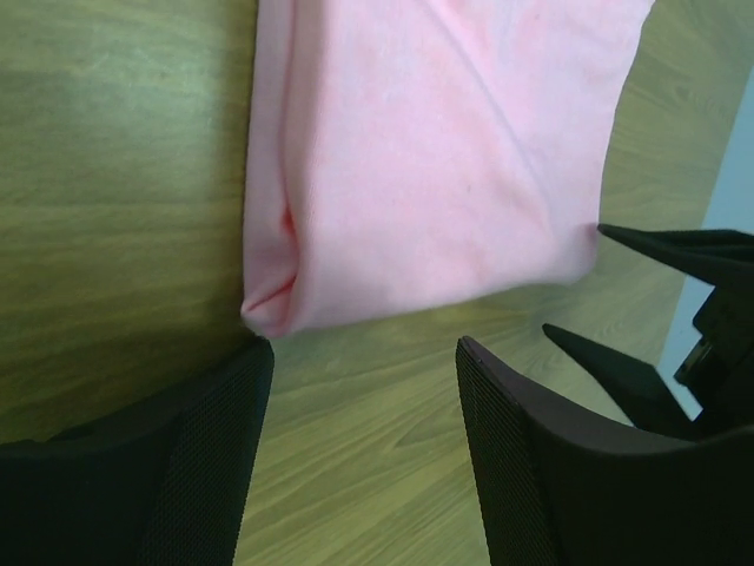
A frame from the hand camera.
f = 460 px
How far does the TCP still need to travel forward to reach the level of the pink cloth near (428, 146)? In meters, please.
About 0.052 meters along the axis.

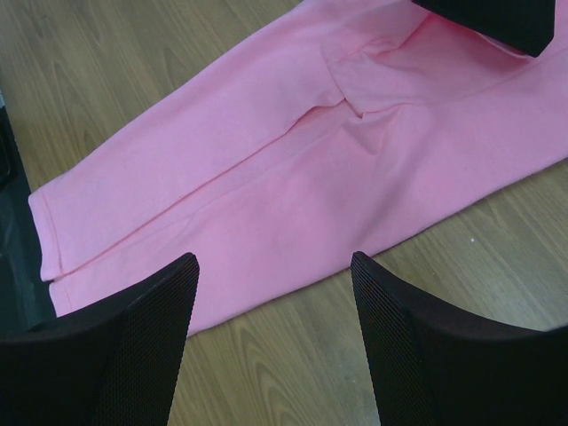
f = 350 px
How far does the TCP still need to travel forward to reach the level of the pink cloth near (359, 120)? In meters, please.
About 0.146 meters along the axis.

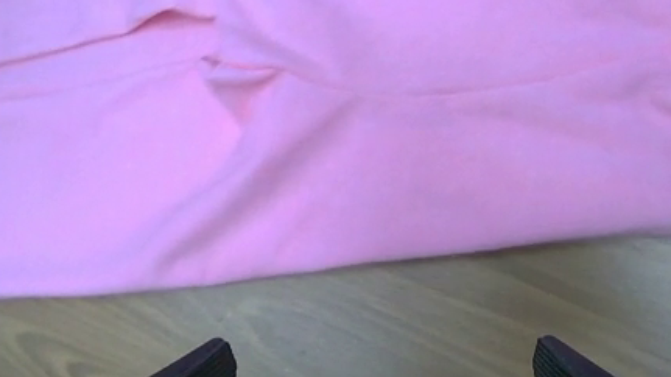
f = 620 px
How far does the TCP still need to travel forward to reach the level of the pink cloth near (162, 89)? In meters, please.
About 0.162 meters along the axis.

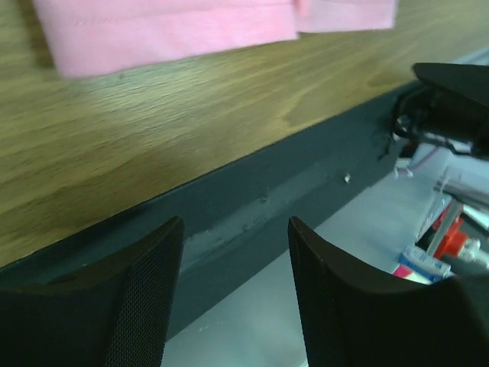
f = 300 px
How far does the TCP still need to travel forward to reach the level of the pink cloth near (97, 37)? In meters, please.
About 0.024 meters along the axis.

